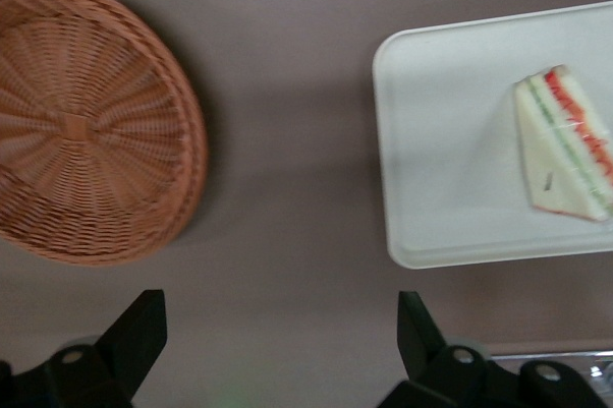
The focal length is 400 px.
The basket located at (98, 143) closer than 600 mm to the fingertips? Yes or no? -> Yes
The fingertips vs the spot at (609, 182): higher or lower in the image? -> Lower
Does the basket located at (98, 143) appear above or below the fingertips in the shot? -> Above
